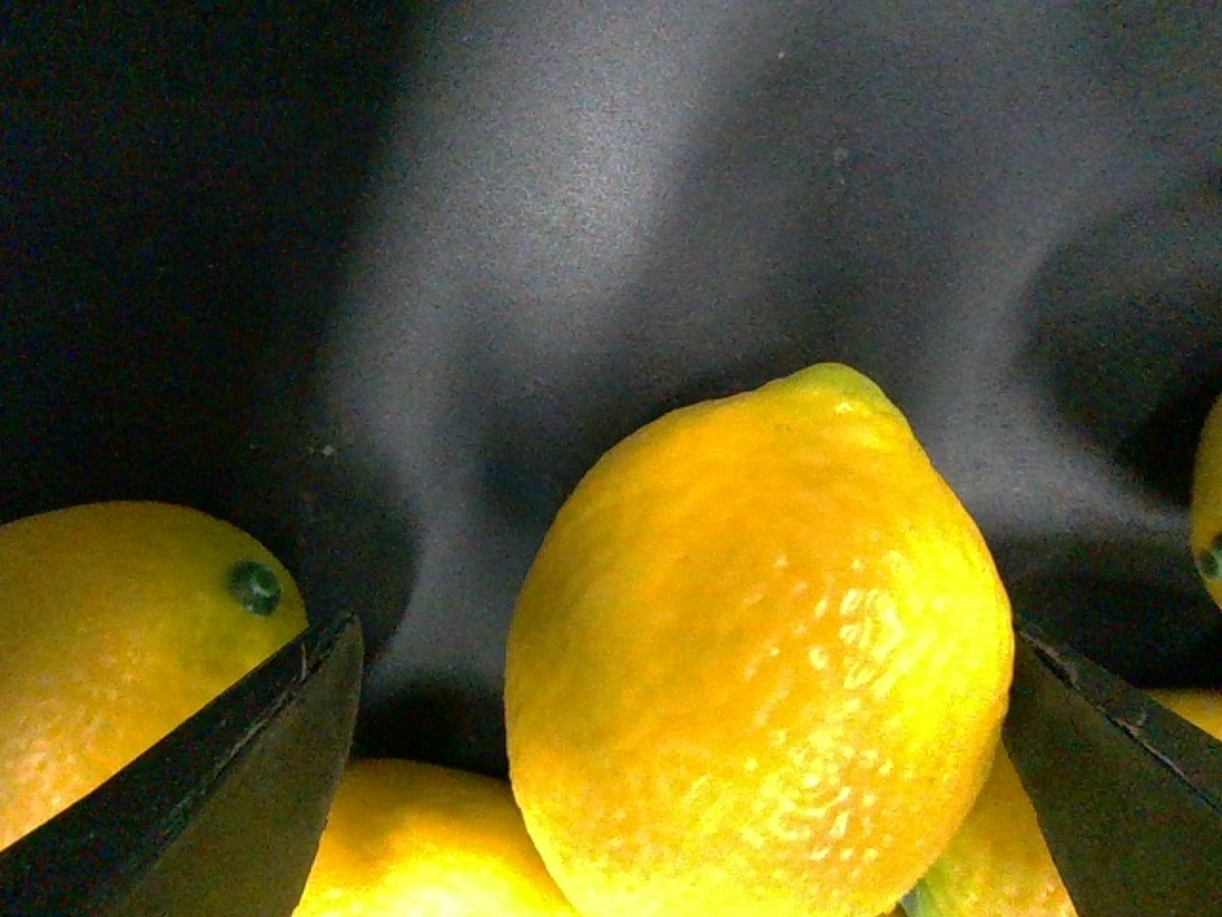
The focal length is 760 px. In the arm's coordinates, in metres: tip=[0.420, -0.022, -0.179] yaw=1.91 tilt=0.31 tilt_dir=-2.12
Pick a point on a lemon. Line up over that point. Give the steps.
Lemon: at (760, 658)
Spot straight below the gripper: (671, 638)
Error right in the image ≈ 0.011 m
Error up in the image ≈ 0.008 m (measured in the arm's xy plane; from this camera angle, the point appears below the landing spot)
Image right, in the arm's axes = (cos(yaw), sin(yaw)) = (cos(1.91), sin(1.91)) = (-0.333, 0.943)
Image up, in the arm's axes = (-sin(yaw), cos(yaw)) = (-0.943, -0.333)
Move = error right * image right + error up * image up = 0.011 * (-0.333, 0.943) + 0.008 * (-0.943, -0.333) = (-0.011, 0.008) m
Goal = tip + move = (0.420, -0.022) + (-0.011, 0.008) = (0.409, -0.014) m
Length of the move = sqrt((-0.011)^2 + 0.008^2) = 0.014 m
Lined up before moving (within 0.02 m)? 0.014 < 0.02, so yes
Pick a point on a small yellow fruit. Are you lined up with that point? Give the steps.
Small yellow fruit: at (422, 839)
Spot straight below the gripper: (671, 638)
Error right in the image ≈ -0.041 m
Error up in the image ≈ -0.046 m
Image right, in the arm's axes = (cos(yaw), sin(yaw)) = (cos(1.91), sin(1.91)) = (-0.333, 0.943)
Image up, in the arm's axes = (-sin(yaw), cos(yaw)) = (-0.943, -0.333)
Move = error right * image right + error up * image up = -0.041 * (-0.333, 0.943) + (-0.046) * (-0.943, -0.333) = (0.057, -0.023) m
Goal = tip + move = (0.420, -0.022) + (0.057, -0.023) = (0.477, -0.045) m
Length of the move = sqrt(0.057^2 + (-0.023)^2) = 0.061 m
Lined up (within 0.02 m)? 0.061 >= 0.02, so no
